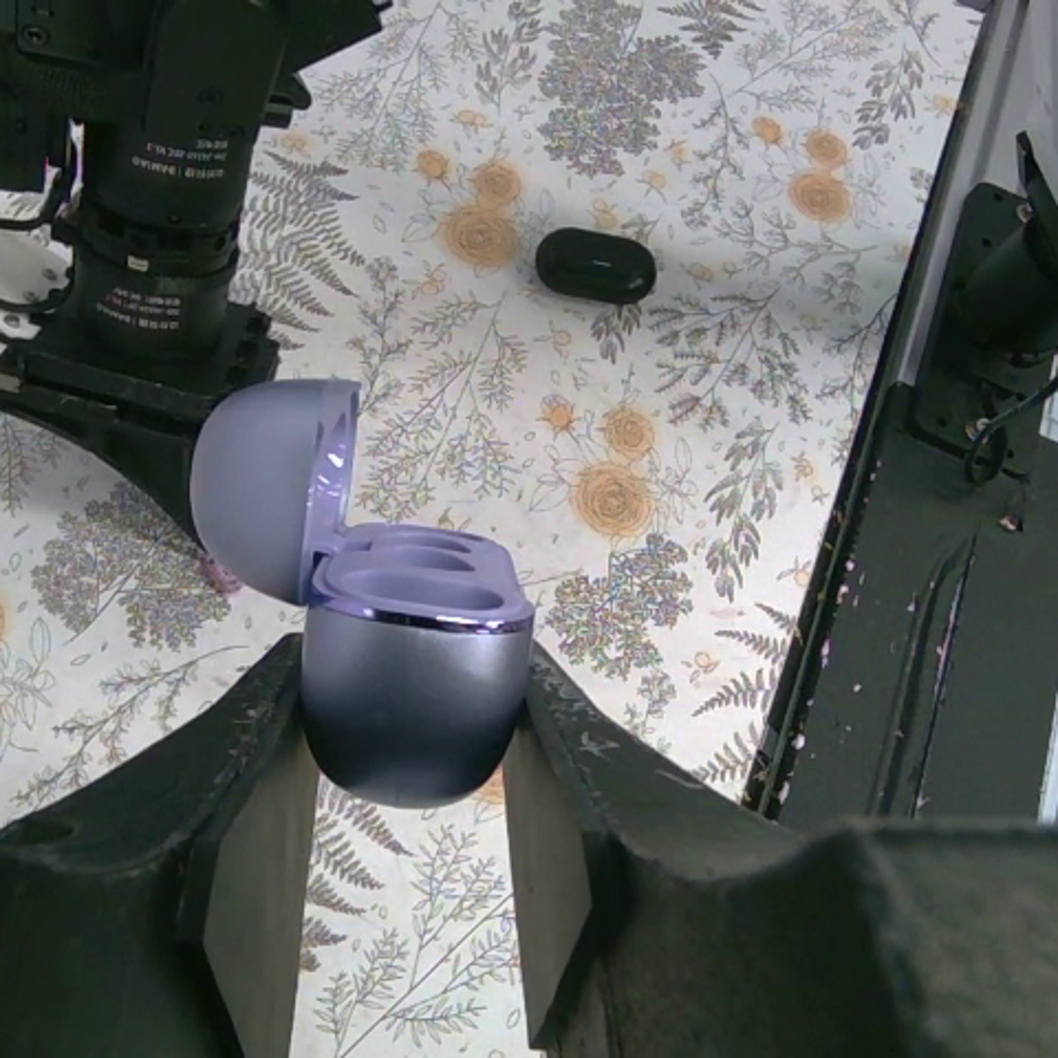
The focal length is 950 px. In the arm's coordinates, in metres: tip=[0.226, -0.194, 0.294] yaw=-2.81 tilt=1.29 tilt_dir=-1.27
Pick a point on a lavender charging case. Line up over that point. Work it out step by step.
Lavender charging case: pixel (422, 611)
Where the gripper would land: (409, 658)
Gap right in the picture ≈ -0.004 m
Gap up in the picture ≈ -0.008 m (measured parallel to the ground, though from here the point appears above the landing spot)
Picture right, in the arm's axes = (cos(yaw), sin(yaw)) = (cos(-2.81), sin(-2.81)) = (-0.946, -0.326)
Picture up, in the arm's axes = (-sin(yaw), cos(yaw)) = (0.326, -0.946)
Move = gap right × picture right + gap up × picture up = -0.004 × (-0.946, -0.326) + (-0.008) × (0.326, -0.946) = (0.001, 0.009) m
New position = tip + move = (0.226, -0.194) + (0.001, 0.009) = (0.227, -0.185) m
Length of the move = √(0.001² + 0.009²) = 0.009 m
Lined up before the move (within 0.02 m)? 0.009 < 0.02, so yes
